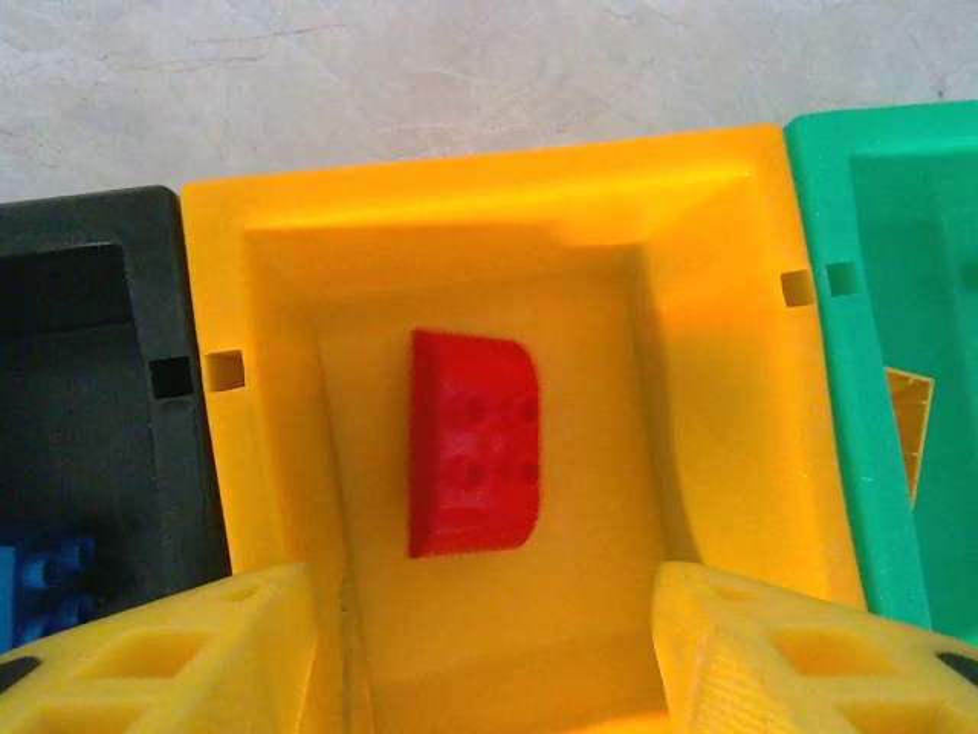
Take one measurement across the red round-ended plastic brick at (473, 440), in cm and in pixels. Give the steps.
Actual size ≈ 5.6 cm
Edges: (472, 552), (475, 336)
Size in pixels = √((475 - 472)² + (552 - 336)²) = 216 px
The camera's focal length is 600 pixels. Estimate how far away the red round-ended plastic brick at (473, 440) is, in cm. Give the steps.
Distance = focal length · actual size / size in pixels = 600 · 5.6 / 216 = 15.6 cm
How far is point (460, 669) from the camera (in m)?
0.183
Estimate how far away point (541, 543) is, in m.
0.188
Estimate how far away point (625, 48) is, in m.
0.200
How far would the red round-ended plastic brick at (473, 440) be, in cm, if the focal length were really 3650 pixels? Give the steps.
Distance = focal length · actual size / size in pixels = 3650 · 5.6 / 216 = 94.6 cm
